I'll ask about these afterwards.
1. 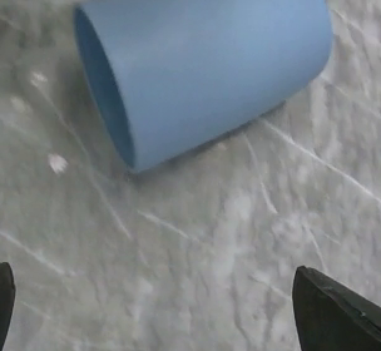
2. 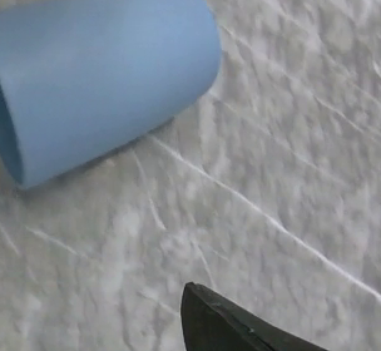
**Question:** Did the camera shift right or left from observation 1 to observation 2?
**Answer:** right

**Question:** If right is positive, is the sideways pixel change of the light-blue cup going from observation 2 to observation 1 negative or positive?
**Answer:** positive

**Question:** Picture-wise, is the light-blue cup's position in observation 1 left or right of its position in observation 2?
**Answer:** right

